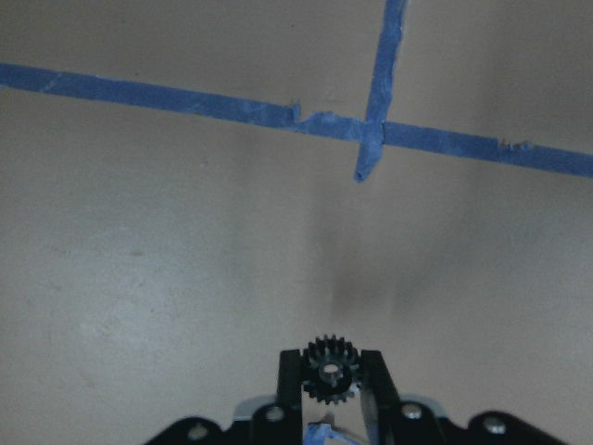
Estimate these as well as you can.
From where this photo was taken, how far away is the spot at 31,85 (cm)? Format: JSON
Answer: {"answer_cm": 18.5}
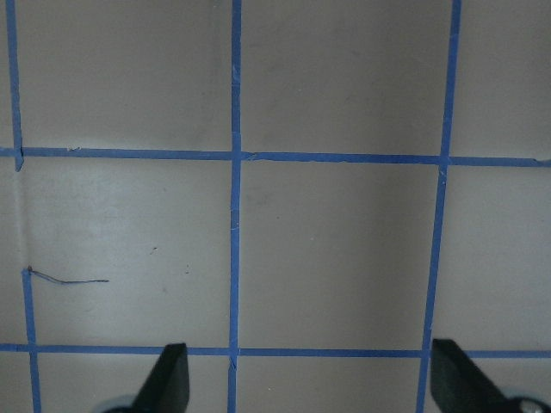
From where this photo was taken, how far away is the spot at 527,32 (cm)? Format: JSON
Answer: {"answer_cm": 43.9}
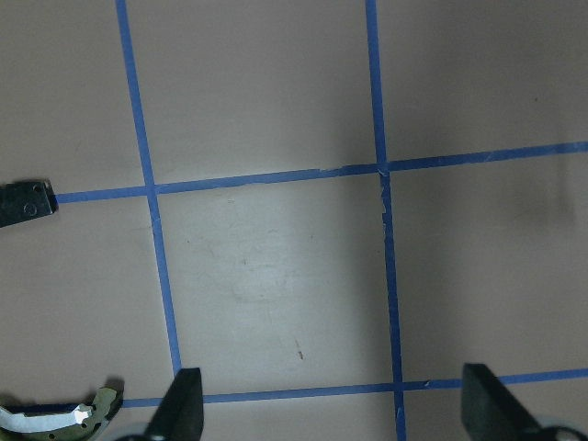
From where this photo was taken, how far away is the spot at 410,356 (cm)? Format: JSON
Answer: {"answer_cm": 46.2}
